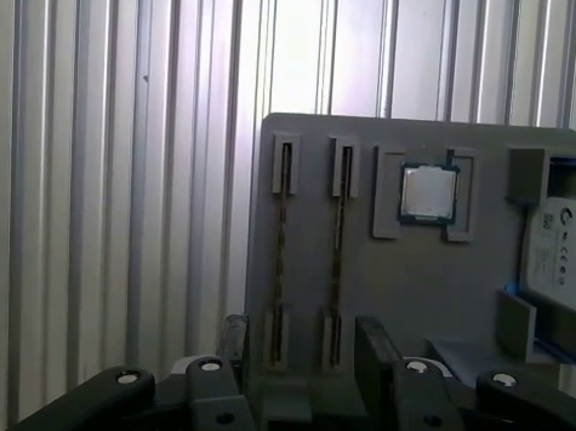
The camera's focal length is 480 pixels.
### Suppose a fan blew on the square silver processor from the side that faces away from the centre of the picture. Which way would it get pushed, left or right?
left

### Which side edge of the frame is the grey plastic holder tray seen at 431,280 farthest from: left or right?
left

### Moving sideways at a steady speed, the square silver processor would exit the picture quickest by heading which way, right or left?
right

